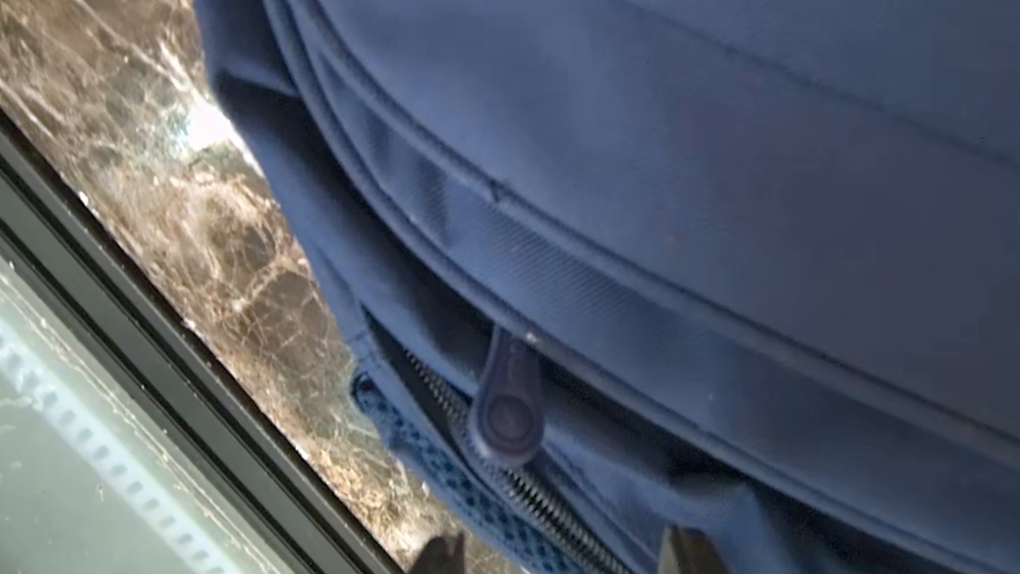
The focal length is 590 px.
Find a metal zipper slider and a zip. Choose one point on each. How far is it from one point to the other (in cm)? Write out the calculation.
Metal zipper slider: pixel (506, 419), depth ≈ 11.0 cm
Zip: pixel (553, 511), depth ≈ 13.4 cm
Gap across the image ≈ 2.8 cm
Depth gap = 13.4 - 11.0 = 2.4 cm
Total distance = √(gap across the image² + depth gap²) = √(2.8² + 2.4²) = 3.7 cm
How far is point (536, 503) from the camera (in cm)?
13.5
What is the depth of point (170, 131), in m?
0.190
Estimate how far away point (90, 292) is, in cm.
23.8
